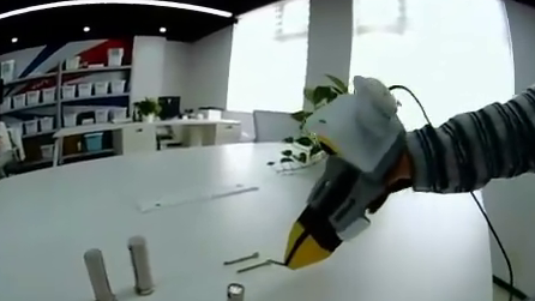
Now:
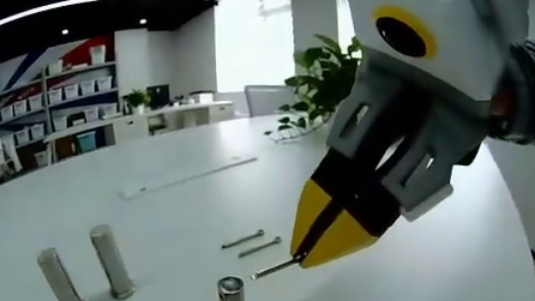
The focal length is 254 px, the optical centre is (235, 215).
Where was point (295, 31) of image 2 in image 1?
[309, 59]
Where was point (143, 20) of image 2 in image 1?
[163, 29]
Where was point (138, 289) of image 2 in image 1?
[157, 288]
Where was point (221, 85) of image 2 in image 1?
[230, 104]
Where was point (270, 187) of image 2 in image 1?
[268, 216]
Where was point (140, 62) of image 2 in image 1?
[155, 71]
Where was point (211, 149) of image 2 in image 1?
[218, 173]
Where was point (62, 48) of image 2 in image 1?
[81, 45]
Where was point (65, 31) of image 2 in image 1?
[86, 29]
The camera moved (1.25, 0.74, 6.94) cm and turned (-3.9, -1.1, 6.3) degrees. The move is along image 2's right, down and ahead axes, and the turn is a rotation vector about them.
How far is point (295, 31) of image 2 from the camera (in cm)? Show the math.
Match in image 1: (309, 59)
Lens distortion: too large to triangulate
Depth by eye ~ 242.3 cm
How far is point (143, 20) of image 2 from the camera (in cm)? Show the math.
Match in image 1: (163, 29)
Lens distortion: too large to triangulate
Depth by eye ~ 413.4 cm
